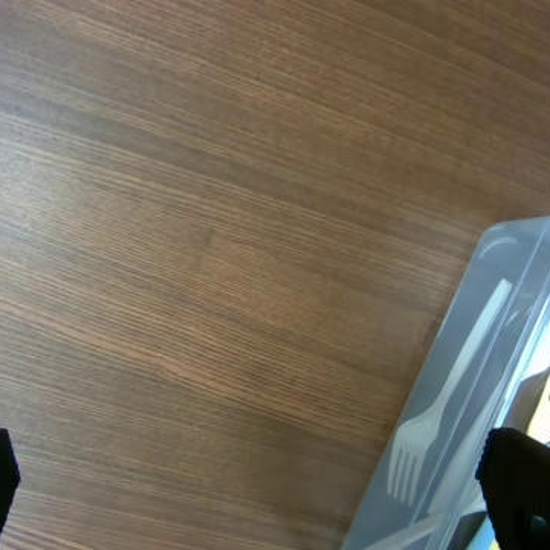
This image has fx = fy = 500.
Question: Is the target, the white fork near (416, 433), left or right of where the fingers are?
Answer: right

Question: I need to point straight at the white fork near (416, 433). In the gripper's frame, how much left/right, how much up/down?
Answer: right by 0.114 meters, down by 0.179 meters

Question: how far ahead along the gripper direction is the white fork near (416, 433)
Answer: 0.193 meters

